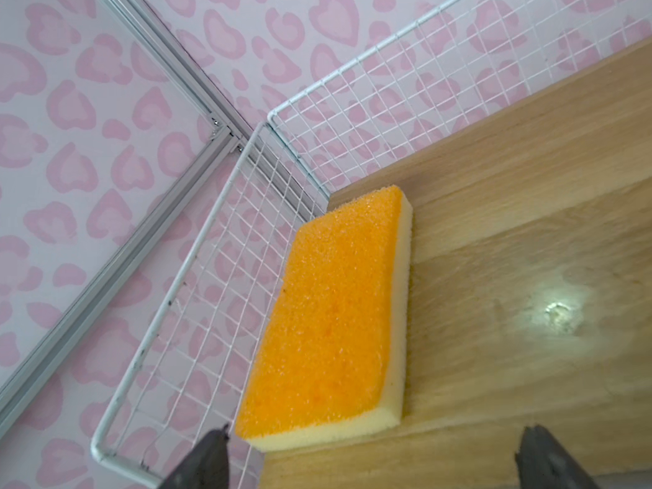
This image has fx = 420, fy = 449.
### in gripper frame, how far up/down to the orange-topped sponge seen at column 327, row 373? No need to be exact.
It's 4cm down in the gripper's frame.

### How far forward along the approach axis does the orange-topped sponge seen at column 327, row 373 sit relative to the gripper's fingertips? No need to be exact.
That'd be 6cm.

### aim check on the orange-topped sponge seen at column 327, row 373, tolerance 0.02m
no

